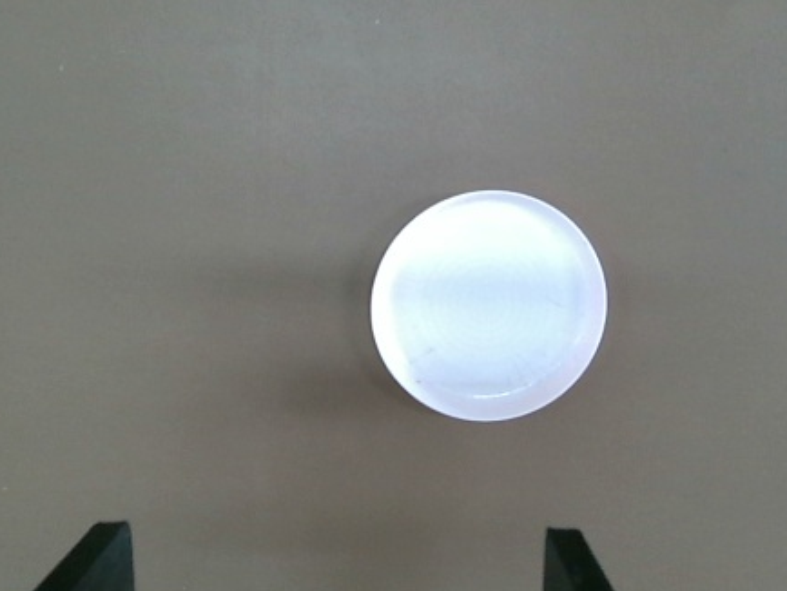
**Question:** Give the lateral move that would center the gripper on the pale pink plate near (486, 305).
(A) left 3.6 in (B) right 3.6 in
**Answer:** B

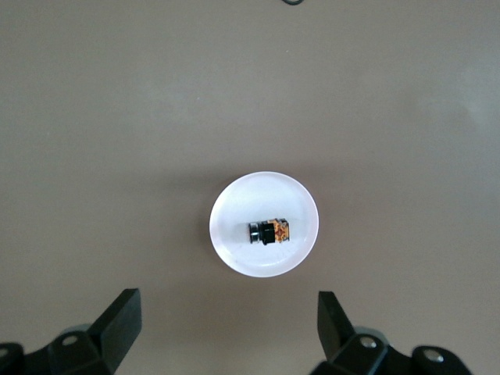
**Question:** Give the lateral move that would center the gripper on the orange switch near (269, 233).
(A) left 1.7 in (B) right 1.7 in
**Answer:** B

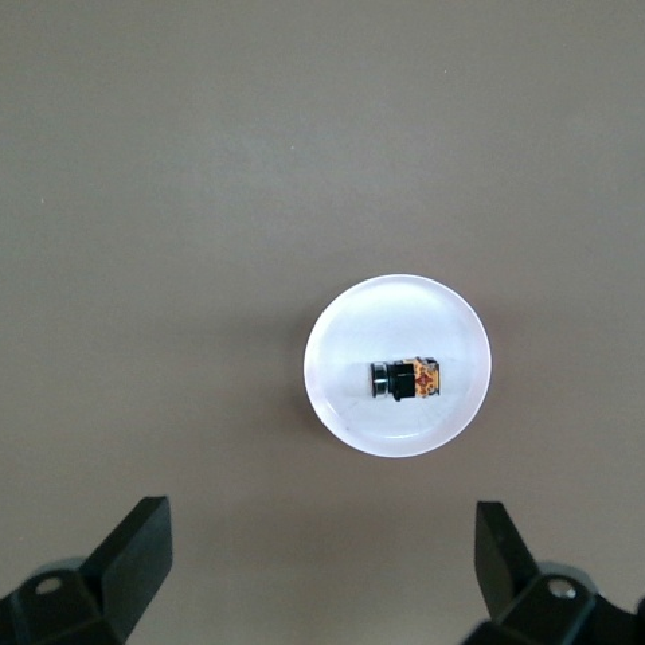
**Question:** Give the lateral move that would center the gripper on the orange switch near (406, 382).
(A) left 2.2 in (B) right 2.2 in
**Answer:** B

